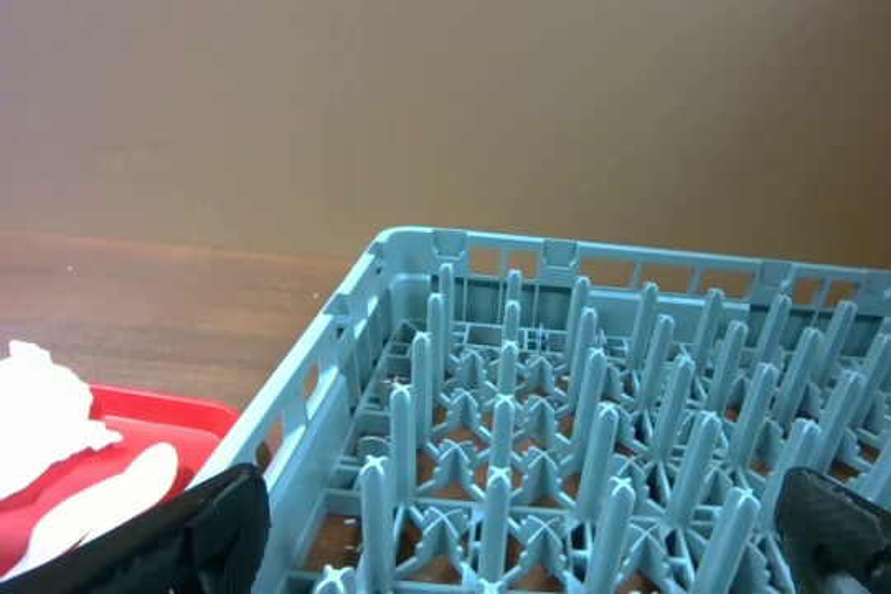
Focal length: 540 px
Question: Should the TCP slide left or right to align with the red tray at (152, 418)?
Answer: left

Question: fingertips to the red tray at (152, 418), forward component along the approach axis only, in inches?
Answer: 8.4

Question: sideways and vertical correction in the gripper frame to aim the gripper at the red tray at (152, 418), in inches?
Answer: 9.8 to the left, 5.9 down

